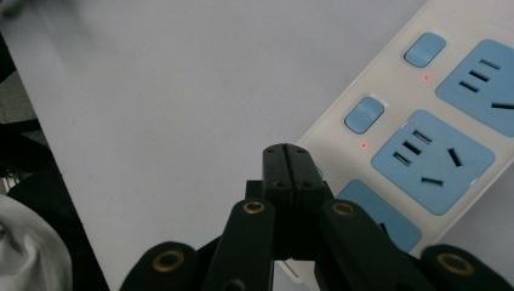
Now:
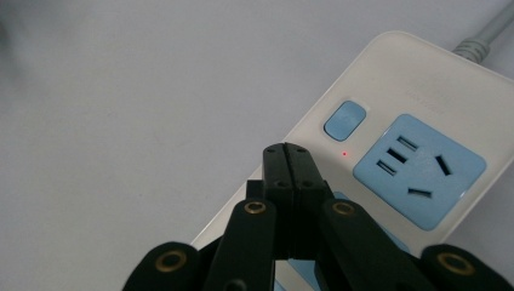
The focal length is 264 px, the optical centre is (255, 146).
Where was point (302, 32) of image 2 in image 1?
out of view
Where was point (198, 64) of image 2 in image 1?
[263, 19]
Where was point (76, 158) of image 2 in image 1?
[149, 107]
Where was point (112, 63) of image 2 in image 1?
[177, 22]
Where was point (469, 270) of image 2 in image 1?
on the gripper
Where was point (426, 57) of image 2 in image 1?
out of view
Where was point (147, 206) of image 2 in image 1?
[221, 145]
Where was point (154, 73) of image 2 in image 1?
[220, 29]
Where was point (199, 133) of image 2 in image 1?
[268, 80]
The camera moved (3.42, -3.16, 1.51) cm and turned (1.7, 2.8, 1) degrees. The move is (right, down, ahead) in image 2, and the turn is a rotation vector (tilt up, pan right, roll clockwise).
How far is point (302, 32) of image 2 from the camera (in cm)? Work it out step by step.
Match in image 1: out of view, so can't triangulate
Depth by eye ≈ 16.2 cm
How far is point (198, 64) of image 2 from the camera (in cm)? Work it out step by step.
Match in image 1: (263, 19)
Lens distortion: small
With the camera's turn undone = (263, 19) rotated by (-1.7, -2.8, -1) degrees = (248, 29)
Disparity in x = 248 - 198 = 50 px
Pixels from centre = 248 - 255 = -7 px
Depth = (focal length * move right - pixels from centre * move ahead) / disparity = (264 * 3.42 - (-7) * 1.51) / 50 = (902.88 - (-10.57)) / 50 = 913.45 / 50 = 18.3 cm
